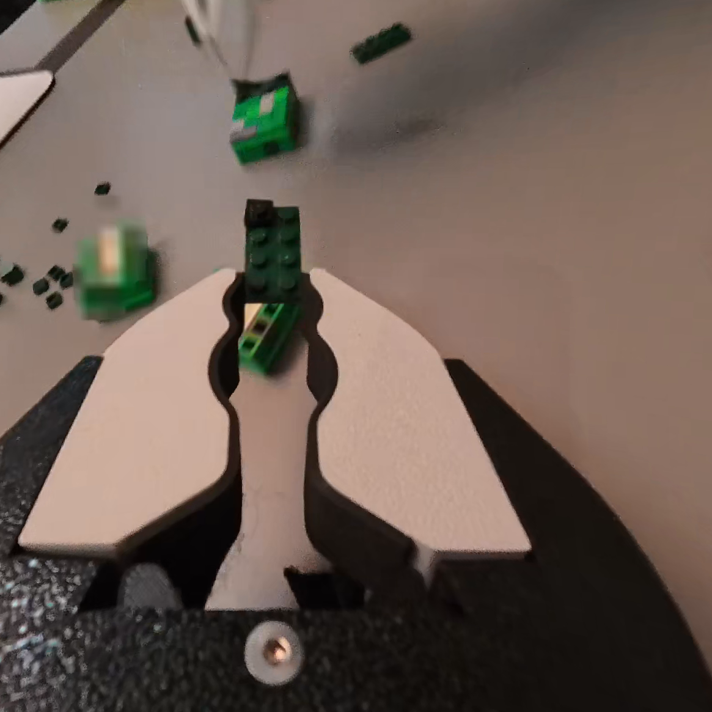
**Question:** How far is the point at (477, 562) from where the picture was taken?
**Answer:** Somewhere near 6.9 cm.

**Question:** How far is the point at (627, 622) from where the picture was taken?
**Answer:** Somewhere near 6.6 cm.

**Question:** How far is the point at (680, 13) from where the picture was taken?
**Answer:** Somewhere near 23.6 cm.

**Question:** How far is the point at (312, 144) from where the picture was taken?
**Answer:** Somewhere near 25.1 cm.

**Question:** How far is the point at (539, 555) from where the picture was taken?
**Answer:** Somewhere near 7.1 cm.

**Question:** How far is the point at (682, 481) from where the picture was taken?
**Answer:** Somewhere near 14.9 cm.

